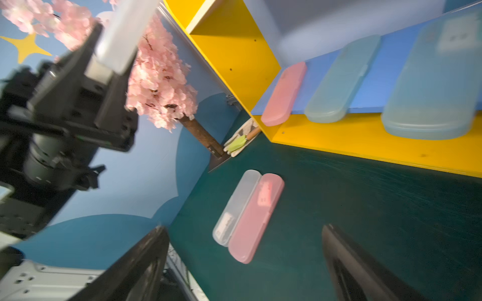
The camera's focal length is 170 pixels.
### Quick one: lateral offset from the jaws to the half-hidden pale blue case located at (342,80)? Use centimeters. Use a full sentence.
Seen from the wrist camera, the half-hidden pale blue case located at (342,80) is offset from the fingertips by 19cm right.

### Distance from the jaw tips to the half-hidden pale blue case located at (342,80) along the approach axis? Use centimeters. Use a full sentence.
Counting only the direction the gripper points, the half-hidden pale blue case located at (342,80) is ahead of the jaw tips by 28cm.

